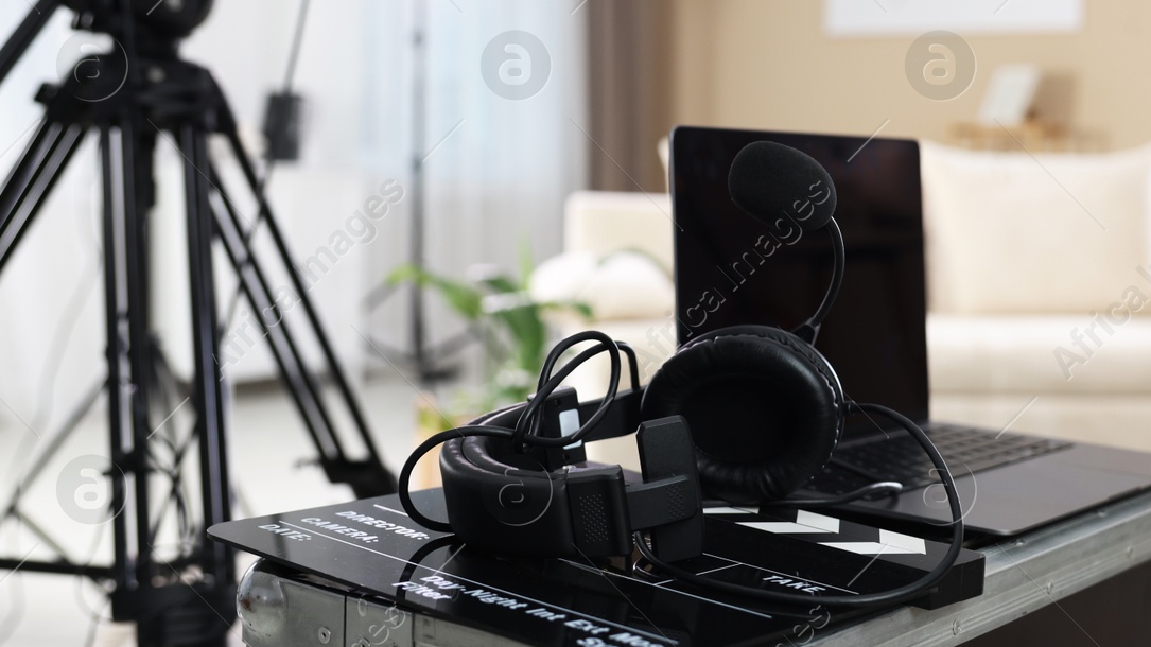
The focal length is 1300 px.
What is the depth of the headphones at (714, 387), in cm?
76.4
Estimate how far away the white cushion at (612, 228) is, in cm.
314.3
